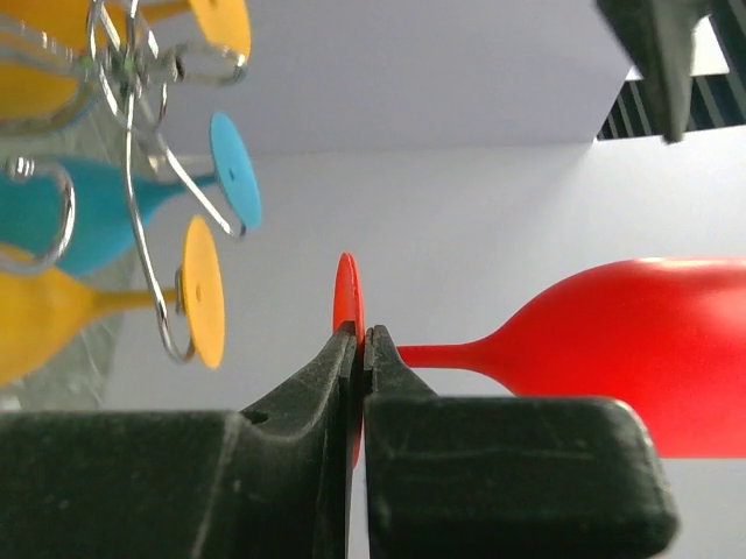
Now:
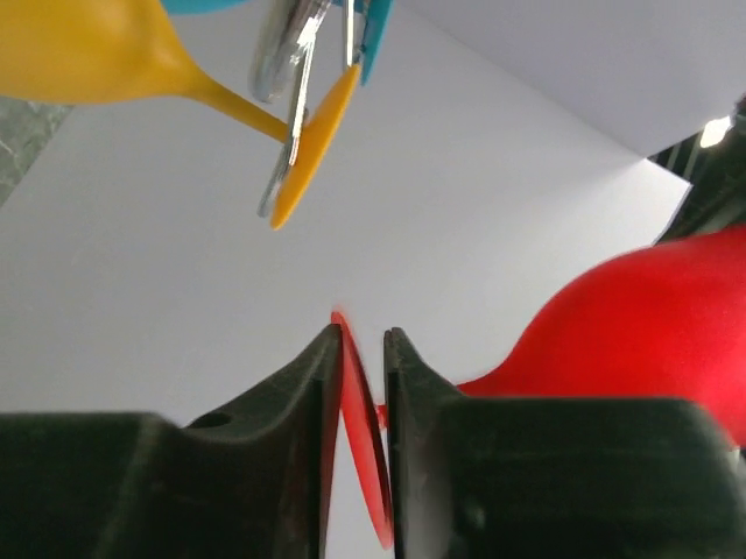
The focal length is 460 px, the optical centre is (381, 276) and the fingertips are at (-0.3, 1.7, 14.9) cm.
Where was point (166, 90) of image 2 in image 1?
[73, 323]
